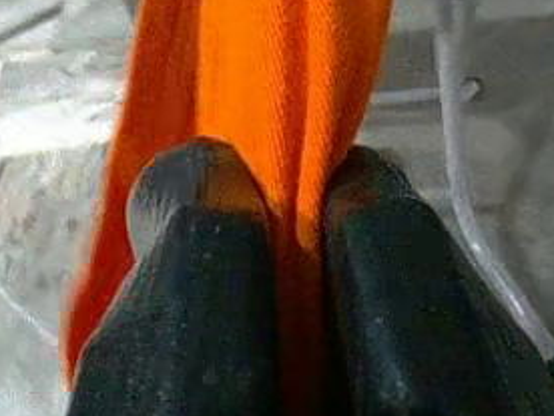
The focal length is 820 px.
Input: What distance separates the point at (27, 346) from the camera in cm?
Output: about 103.5 centimeters
Input: How far apart, point to point, are the point at (27, 346) and the point at (362, 59) in cm?
Output: about 101.8 centimeters
Input: i need the depth for the point at (163, 45)
In cm, please.
Output: about 14.3 centimeters
